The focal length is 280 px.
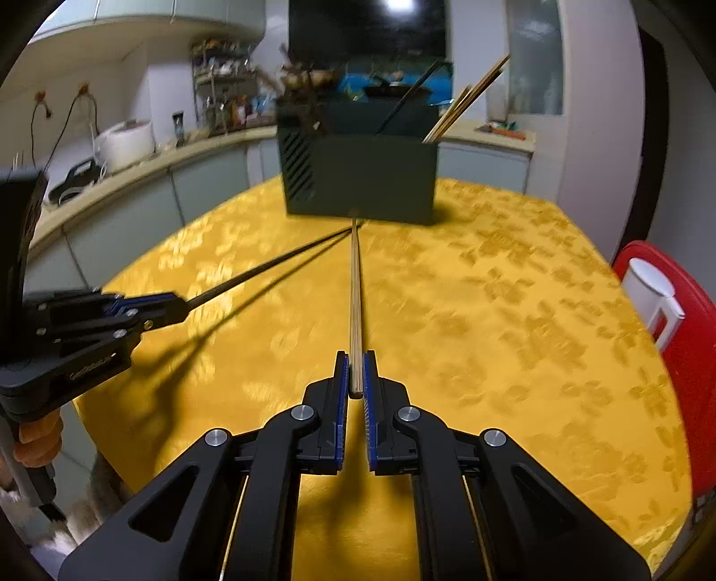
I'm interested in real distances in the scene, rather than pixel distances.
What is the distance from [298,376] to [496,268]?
0.735 ft

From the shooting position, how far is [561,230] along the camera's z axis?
1.185ft

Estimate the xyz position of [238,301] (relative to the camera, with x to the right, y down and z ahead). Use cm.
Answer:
(-10.4, 0.7, 23.0)

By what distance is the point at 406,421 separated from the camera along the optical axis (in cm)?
6.8

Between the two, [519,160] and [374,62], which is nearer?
[519,160]

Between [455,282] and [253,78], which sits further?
[253,78]

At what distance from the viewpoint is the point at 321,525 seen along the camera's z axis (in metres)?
0.094

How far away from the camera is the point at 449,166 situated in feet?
2.999

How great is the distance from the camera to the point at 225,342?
191 mm

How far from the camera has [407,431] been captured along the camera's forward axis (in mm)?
67

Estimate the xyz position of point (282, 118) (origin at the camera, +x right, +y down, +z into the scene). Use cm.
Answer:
(-9.5, -22.9, 29.8)

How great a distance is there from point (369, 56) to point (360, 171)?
4.580 feet

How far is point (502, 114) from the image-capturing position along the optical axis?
1.023 metres

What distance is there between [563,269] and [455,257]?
5.82 inches

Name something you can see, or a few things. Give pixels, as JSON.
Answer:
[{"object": "pale wooden chopstick", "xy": [354, 303]}]

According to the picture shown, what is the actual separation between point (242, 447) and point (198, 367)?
0.138 m

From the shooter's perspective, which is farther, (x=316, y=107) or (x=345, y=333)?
(x=316, y=107)

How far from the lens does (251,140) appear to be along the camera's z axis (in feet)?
3.384
